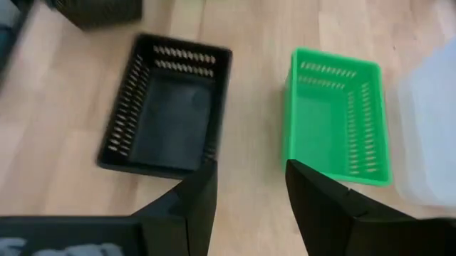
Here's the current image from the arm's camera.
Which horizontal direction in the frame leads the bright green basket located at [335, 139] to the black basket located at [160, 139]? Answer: Left
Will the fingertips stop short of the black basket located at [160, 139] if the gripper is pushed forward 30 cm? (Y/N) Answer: N
